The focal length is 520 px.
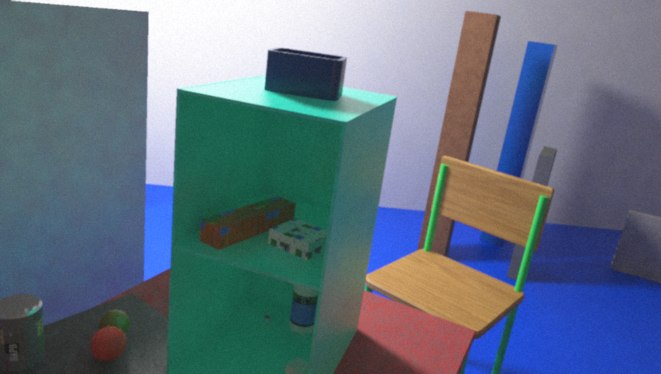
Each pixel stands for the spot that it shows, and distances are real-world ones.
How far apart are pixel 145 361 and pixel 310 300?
1.065 feet

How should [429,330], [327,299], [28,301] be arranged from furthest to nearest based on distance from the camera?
[429,330] > [28,301] > [327,299]

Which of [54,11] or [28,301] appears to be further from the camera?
[54,11]

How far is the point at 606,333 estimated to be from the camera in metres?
2.560

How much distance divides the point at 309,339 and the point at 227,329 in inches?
6.52

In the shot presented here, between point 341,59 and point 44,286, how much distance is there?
3.287 feet

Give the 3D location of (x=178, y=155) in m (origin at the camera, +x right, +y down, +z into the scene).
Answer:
(-0.228, -0.047, 0.786)

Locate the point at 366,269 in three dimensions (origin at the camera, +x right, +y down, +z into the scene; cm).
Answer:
(7.4, 16.8, 106.7)

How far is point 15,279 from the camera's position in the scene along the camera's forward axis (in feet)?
4.086

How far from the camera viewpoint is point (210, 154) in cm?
87.3

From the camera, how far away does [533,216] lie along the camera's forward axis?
1788mm

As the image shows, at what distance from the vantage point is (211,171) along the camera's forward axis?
35.04 inches

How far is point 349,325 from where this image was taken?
102.6 cm

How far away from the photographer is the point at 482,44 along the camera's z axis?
2.718 m

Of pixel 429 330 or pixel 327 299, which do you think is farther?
pixel 429 330

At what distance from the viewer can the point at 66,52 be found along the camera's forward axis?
1.214m

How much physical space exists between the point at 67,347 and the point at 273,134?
0.550 metres

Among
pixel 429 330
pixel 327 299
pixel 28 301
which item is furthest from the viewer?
pixel 429 330

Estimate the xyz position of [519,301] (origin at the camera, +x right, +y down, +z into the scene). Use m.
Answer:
(0.653, 0.397, 1.809)

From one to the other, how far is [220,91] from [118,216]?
2.850 ft

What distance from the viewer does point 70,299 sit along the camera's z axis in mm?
1412

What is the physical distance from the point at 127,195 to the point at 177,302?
0.721 metres
